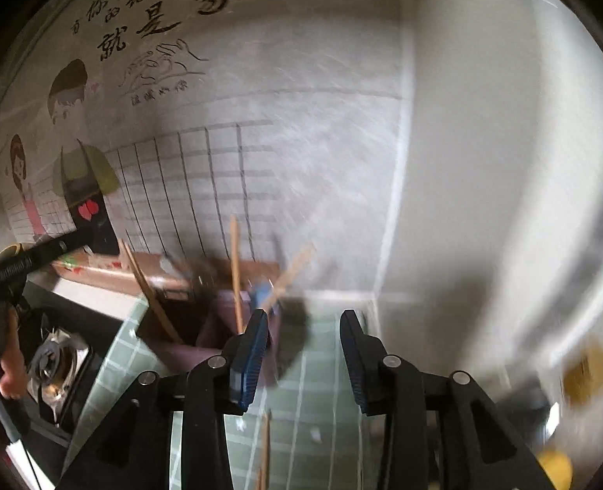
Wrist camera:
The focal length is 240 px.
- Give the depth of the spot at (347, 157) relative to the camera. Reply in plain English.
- The camera is 0.252 m from the spot at (347, 157).
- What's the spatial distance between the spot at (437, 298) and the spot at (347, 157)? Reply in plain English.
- I'd say 0.175 m.
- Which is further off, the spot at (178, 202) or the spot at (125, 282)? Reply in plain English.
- The spot at (125, 282).
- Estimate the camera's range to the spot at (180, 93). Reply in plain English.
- The camera is 0.218 m from the spot at (180, 93).
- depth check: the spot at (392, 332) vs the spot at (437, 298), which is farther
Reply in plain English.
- The farther one is the spot at (392, 332).
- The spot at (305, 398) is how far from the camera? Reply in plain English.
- The spot at (305, 398) sits about 0.281 m away.
